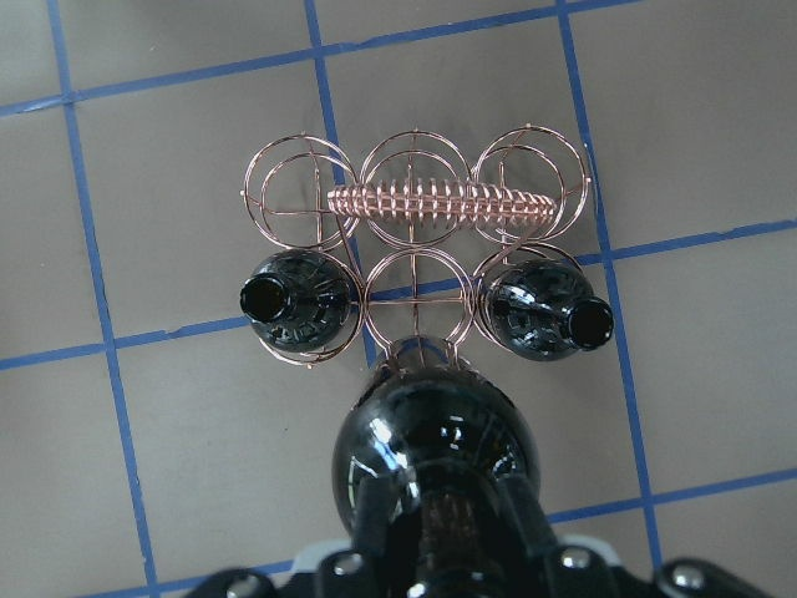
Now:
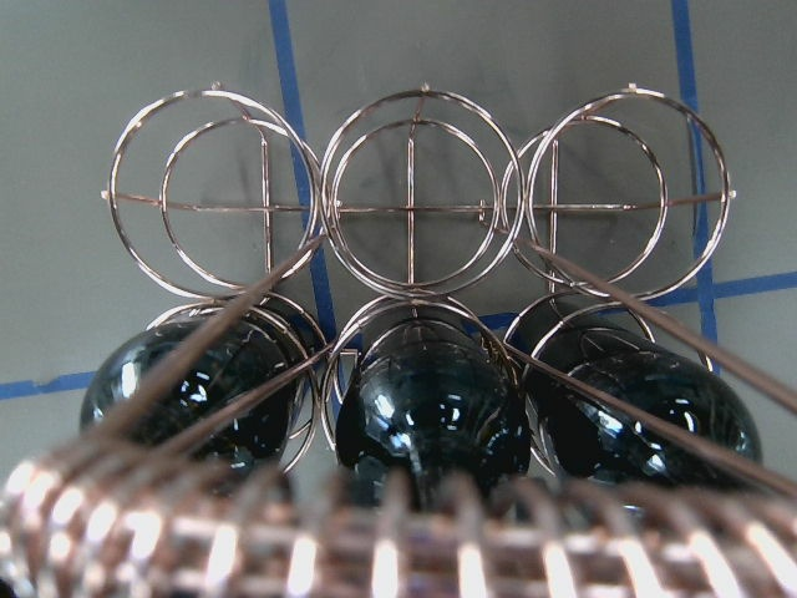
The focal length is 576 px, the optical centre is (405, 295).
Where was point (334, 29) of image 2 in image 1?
[359, 98]
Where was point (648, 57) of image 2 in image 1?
[557, 109]
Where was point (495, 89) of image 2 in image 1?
[461, 131]
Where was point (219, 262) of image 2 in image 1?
[288, 246]
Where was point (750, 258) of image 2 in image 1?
[633, 232]
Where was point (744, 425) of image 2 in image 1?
[583, 284]
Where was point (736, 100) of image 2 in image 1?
[615, 132]
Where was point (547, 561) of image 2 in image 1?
moved
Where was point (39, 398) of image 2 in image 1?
[168, 341]
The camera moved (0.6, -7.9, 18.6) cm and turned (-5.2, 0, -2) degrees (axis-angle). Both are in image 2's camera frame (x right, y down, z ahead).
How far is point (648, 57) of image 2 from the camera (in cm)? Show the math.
Match in image 1: (557, 109)
Lens distortion: small
Corrected for the turn = (557, 109) rotated by (5.2, 0, 2) degrees = (570, 55)
Disparity in x = 570 − 648 = -78 px
Pixels from centre = 570 − 405 = 165 px
Depth = (focal length × move right − pixels from centre × move ahead) ÷ disparity = (576 × 0.6 − 165 × 18.6) ÷ (-78) = (345.6 − 3069) ÷ (-78) = -2723.4 ÷ (-78) = 34.9 cm
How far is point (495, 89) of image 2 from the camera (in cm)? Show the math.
Match in image 1: (461, 131)
Lens distortion: small
Corrected for the turn = (461, 131) rotated by (5.2, 0, 2) degrees = (470, 75)
Disparity in x = 470 − 495 = -25 px
Pixels from centre = 470 − 405 = 65 px
Depth = (focal length × move right − pixels from centre × move ahead) ÷ disparity = (576 × 0.6 − 65 × 18.6) ÷ (-25) = (345.6 − 1209) ÷ (-25) = -863.4 ÷ (-25) = 34.5 cm
